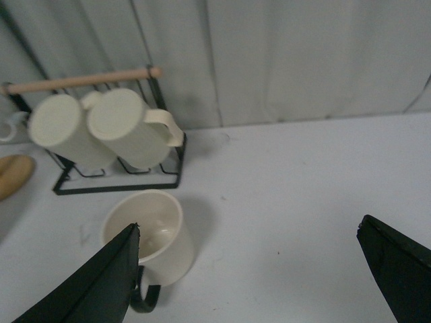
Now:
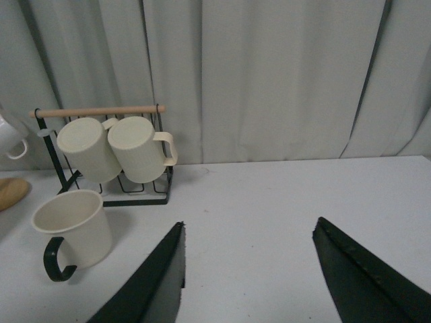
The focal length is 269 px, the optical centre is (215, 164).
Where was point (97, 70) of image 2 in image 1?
[68, 23]
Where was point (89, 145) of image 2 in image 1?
[66, 135]
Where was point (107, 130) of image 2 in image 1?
[87, 112]
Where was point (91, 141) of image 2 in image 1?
[69, 130]
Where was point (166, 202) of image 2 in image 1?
[176, 186]
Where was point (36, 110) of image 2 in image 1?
[8, 84]
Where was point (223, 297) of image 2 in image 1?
out of view
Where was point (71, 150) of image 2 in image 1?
[47, 143]
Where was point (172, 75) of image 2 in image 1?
[166, 20]
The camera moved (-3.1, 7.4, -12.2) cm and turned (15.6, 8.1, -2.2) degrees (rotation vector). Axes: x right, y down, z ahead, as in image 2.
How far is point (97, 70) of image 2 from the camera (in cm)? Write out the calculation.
In image 1: (68, 23)
Lens distortion: small
With the camera's turn undone = (68, 23) rotated by (-15.6, -8.1, 2.2) degrees = (37, 93)
Parallax in x = 37 - 97 = -60 px
Pixels from centre = 37 - 215 = -178 px
Depth = (focal length * move right - pixels from centre * move ahead) / parallax = (269 * (-3.1) - (-178) * (-12.2)) / (-60) = (-833.9 - 2171.6) / (-60) = -3005.5 / (-60) = 50.1 cm
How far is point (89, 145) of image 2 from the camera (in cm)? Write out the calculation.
In image 1: (66, 135)
Lens distortion: small
With the camera's turn undone = (66, 135) rotated by (-15.6, -8.1, 2.2) degrees = (11, 202)
Parallax in x = 11 - 89 = -78 px
Pixels from centre = 11 - 215 = -204 px
Depth = (focal length * move right - pixels from centre * move ahead) / parallax = (269 * (-3.1) - (-204) * (-12.2)) / (-78) = (-833.9 - 2488.8) / (-78) = -3322.7 / (-78) = 42.6 cm
